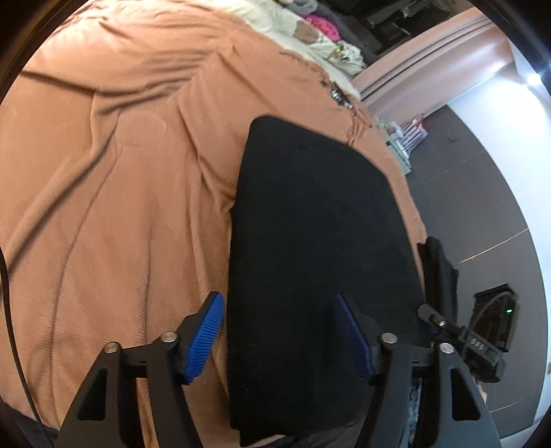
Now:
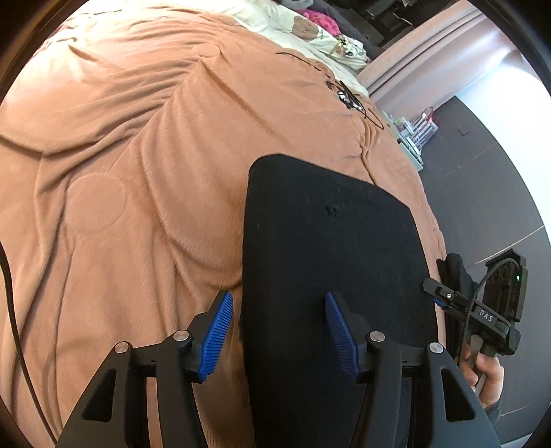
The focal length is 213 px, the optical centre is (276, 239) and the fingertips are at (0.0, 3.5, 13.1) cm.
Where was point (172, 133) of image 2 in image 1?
[200, 98]
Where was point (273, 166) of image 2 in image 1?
[272, 127]
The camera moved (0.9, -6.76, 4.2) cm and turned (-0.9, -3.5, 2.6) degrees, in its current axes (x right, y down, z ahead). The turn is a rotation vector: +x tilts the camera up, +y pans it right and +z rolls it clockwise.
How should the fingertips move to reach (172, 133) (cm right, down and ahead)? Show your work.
Same point in image 1: (200, 98)
Lens distortion: too large to triangulate
Depth by eye ~ 15.5 cm
Right of the camera ~ -9.2 cm
Down from the camera ~ -9.4 cm
Offset = (right, down, depth) - fingertips = (-9.2, -9.4, 15.5) - (0.0, 3.5, 13.1) = (-9.2, -12.9, 2.4) cm
Is that point where the fingertips would close? no
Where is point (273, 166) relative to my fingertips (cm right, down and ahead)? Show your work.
Same point in image 1: (272, 127)
Lens distortion: too large to triangulate
Depth by eye ~ 16.0 cm
Right of the camera = (x - centre x) * depth / focal length = (273 - 276) * 16.0 / 213 = -0.2 cm
Down from the camera = (y - centre y) * depth / focal length = (166 - 239) * 16.0 / 213 = -5.5 cm
Offset = (right, down, depth) - fingertips = (-0.2, -5.5, 16.0) - (0.0, 3.5, 13.1) = (-0.2, -9.0, 2.9) cm
Is that point where the fingertips would close? no
